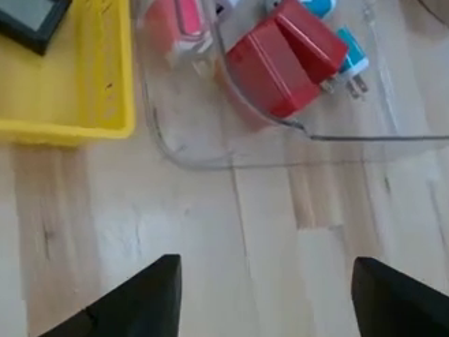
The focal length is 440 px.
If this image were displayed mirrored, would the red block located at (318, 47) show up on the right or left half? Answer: left
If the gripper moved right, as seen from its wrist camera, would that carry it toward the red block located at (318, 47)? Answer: yes
